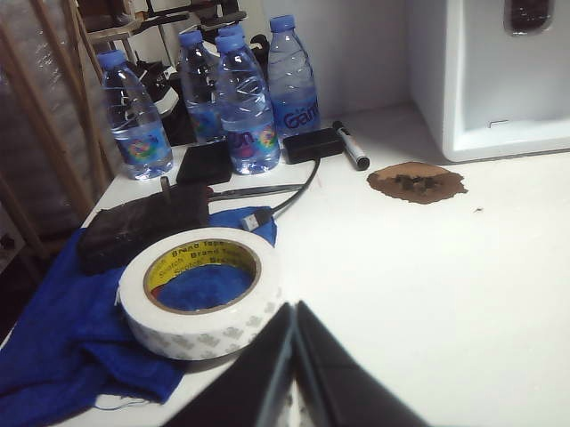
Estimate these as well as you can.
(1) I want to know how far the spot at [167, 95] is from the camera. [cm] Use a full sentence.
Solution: In camera coordinates, the spot at [167, 95] has a depth of 218.5 centimetres.
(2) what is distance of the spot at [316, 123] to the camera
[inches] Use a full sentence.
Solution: The depth of the spot at [316, 123] is 22.6 inches.
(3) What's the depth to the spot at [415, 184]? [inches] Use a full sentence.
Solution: The range from the camera to the spot at [415, 184] is 17.0 inches.
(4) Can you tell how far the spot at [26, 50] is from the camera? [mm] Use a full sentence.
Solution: The spot at [26, 50] lies at roughly 1419 millimetres from the camera.
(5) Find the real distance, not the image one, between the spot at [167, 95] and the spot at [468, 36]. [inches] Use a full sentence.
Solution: Going straight from the spot at [167, 95] to the spot at [468, 36] covers 80.1 inches.
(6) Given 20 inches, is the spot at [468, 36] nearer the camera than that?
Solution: yes
